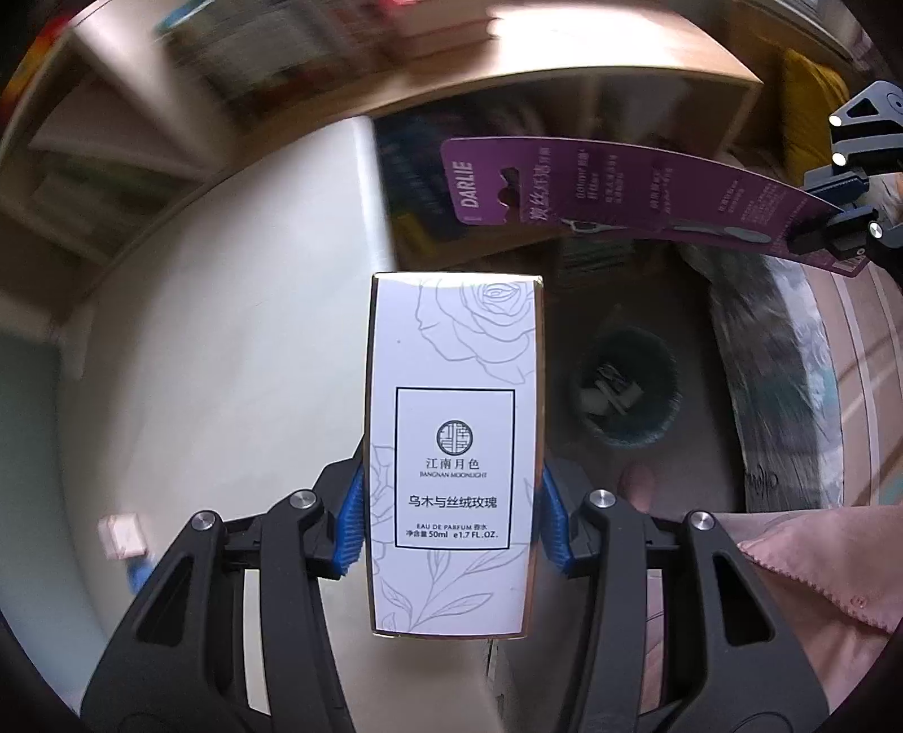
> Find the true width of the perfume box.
It's about 44 mm across.
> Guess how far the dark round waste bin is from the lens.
Roughly 765 mm from the viewpoint.
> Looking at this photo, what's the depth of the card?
99 mm, roughly.
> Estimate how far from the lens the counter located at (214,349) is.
219 mm from the camera.
